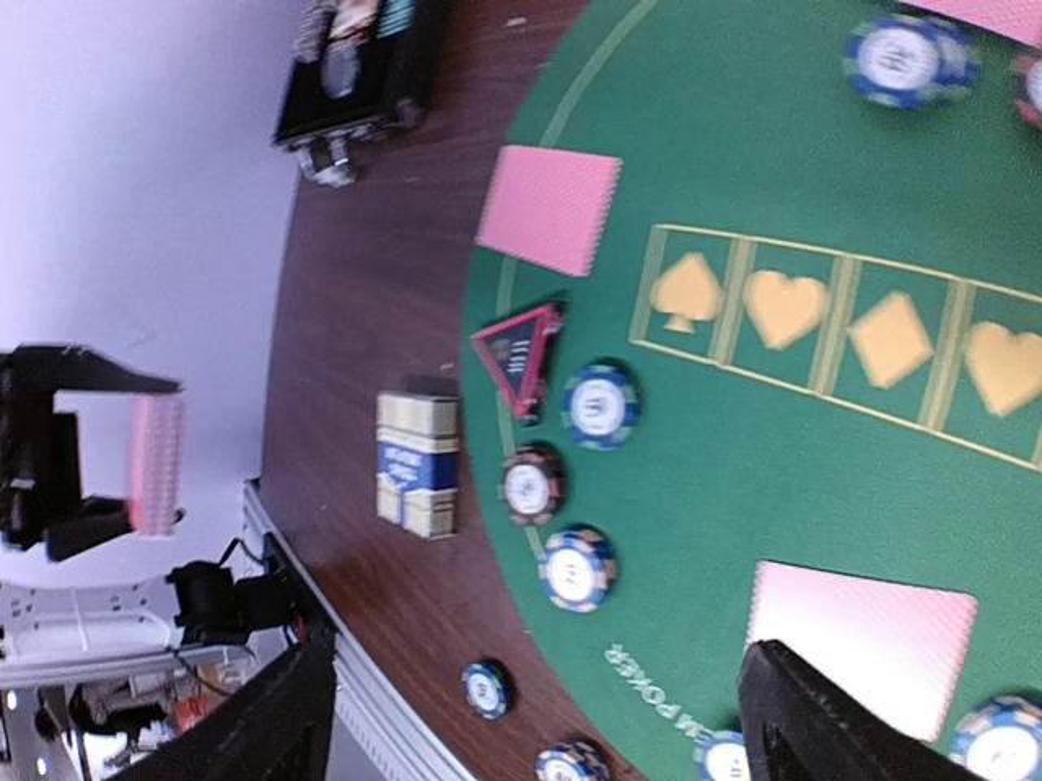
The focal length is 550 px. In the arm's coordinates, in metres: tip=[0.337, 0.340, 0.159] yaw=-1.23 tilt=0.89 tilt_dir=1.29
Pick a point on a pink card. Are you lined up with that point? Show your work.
Pink card: pixel (888, 641)
Spot straight below the gripper: (801, 537)
Gap right in the picture ≈ 0.039 m
Gap up in the picture ≈ -0.039 m
Picture right, in the arm's axes = (cos(yaw), sin(yaw)) = (cos(-1.23), sin(-1.23)) = (0.334, -0.942)
Picture up, in the arm's axes = (-sin(yaw), cos(yaw)) = (0.942, 0.334)
Move = gap right × picture right + gap up × picture up = 0.039 × (0.334, -0.942) + (-0.039) × (0.942, 0.334) = (-0.024, -0.050) m
Goal = tip + move = (0.337, 0.340) + (-0.024, -0.050) = (0.313, 0.290) m
Distance to move = √((-0.024)² + (-0.050)²) = 0.055 m
Lined up (within 0.02 m)? 0.055 ≥ 0.02, so no
